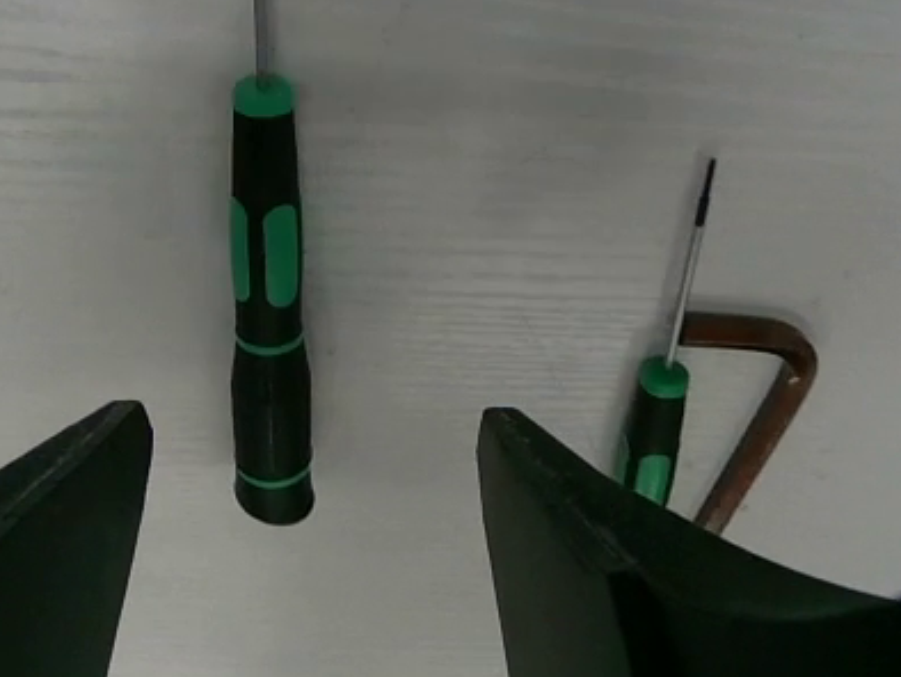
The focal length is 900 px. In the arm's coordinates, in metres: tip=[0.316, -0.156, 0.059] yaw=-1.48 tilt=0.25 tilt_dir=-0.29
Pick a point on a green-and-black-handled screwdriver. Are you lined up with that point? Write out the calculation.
Green-and-black-handled screwdriver: pixel (270, 362)
Spot straight below the gripper: (304, 331)
Gap right in the image ~ -0.008 m
Gap up in the image ~ -0.005 m
Image right, in the arm's axes = (cos(yaw), sin(yaw)) = (cos(-1.48), sin(-1.48)) = (0.091, -0.996)
Image up, in the arm's axes = (-sin(yaw), cos(yaw)) = (0.996, 0.091)
Move = gap right * image right + gap up * image up = -0.008 * (0.091, -0.996) + (-0.005) * (0.996, 0.091) = (-0.006, 0.008) m
Target = tip + move = (0.316, -0.156) + (-0.006, 0.008) = (0.310, -0.148) m
Length of the move = sqrt((-0.006)**2 + 0.008**2) = 0.010 m
Lined up (within 0.02 m)? 0.010 < 0.02, so yes
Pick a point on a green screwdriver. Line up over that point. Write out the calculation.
Green screwdriver: pixel (646, 460)
Spot straight below the gripper: (304, 331)
Gap right in the image ~ 0.074 m
Gap up in the image ~ -0.040 m
Image right, in the arm's axes = (cos(yaw), sin(yaw)) = (cos(-1.48), sin(-1.48)) = (0.091, -0.996)
Image up, in the arm's axes = (-sin(yaw), cos(yaw)) = (0.996, 0.091)
Move = gap right * image right + gap up * image up = 0.074 * (0.091, -0.996) + (-0.040) * (0.996, 0.091) = (-0.033, -0.077) m
Target = tip + move = (0.316, -0.156) + (-0.033, -0.077) = (0.283, -0.233) m
Length of the move = sqrt((-0.033)**2 + (-0.077)**2) = 0.084 m
Lined up before moving (within 0.02 m)? 0.084 >= 0.02, so no
